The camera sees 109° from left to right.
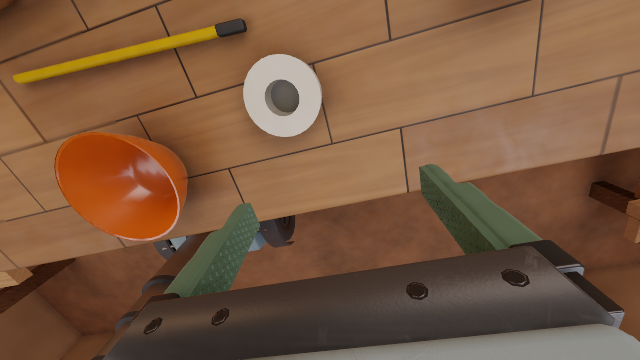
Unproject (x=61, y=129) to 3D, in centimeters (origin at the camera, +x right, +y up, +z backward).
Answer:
(-32.5, 6.3, -29.0)

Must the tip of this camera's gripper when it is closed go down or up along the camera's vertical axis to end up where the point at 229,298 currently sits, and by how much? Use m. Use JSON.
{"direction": "down", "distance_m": 0.022}

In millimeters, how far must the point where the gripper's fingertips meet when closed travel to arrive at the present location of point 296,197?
167

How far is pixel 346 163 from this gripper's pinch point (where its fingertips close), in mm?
143

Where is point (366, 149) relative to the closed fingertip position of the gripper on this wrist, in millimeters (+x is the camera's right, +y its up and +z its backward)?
(48, 49, -129)

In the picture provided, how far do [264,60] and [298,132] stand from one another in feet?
0.248

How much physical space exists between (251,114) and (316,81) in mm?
76

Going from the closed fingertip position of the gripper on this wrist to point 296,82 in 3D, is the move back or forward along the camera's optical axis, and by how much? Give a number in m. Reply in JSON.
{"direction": "forward", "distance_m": 0.077}

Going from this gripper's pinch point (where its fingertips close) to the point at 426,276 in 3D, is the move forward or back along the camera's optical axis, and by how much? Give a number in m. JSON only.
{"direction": "back", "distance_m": 0.096}

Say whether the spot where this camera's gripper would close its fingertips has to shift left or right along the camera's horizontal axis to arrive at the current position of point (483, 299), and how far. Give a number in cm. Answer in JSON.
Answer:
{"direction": "right", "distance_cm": 2.5}

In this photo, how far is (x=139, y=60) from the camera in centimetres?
25.2

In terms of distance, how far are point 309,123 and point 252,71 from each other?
0.245 ft

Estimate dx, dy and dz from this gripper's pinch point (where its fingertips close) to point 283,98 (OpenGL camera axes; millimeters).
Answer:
(-50, 104, -109)

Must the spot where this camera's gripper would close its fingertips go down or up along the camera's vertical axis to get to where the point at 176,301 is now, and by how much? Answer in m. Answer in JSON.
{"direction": "down", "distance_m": 0.025}

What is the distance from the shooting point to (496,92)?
0.247 metres

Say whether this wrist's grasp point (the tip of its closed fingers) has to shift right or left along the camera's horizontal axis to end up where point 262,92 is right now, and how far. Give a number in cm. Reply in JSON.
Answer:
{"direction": "left", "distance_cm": 6.7}

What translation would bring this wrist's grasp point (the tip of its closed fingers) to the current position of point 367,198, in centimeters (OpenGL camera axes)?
(5.5, -1.3, -15.6)

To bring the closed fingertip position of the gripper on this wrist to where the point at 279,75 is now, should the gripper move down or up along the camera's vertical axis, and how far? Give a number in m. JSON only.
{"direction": "up", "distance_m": 0.115}

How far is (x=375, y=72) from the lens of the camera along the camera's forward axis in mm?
245

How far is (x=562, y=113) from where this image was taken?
0.252 m
